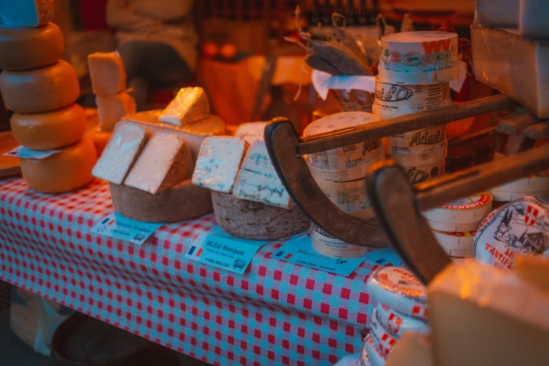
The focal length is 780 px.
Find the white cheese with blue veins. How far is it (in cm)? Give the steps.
Position in the image: (260, 179)
Edge pixels: (247, 150), (273, 205)
Size in the image = sqrt((273 - 247)^2 + (205 - 150)^2) = 61 px
Real size: about 9.9 cm
Distance = focal length * real size / size in the image = 780 * 9.9 / 61 = 126.6 cm
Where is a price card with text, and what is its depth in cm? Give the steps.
Position in the image: (224, 250)
Edge pixels: (189, 247), (256, 252)
Size in the image = sqrt((256 - 189)^2 + (252 - 247)^2) = 67 px
Real size: about 11.1 cm
Distance = focal length * real size / size in the image = 780 * 11.1 / 67 = 129.2 cm
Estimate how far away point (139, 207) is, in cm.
138.2
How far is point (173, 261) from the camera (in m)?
1.344
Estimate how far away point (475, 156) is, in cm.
134.7
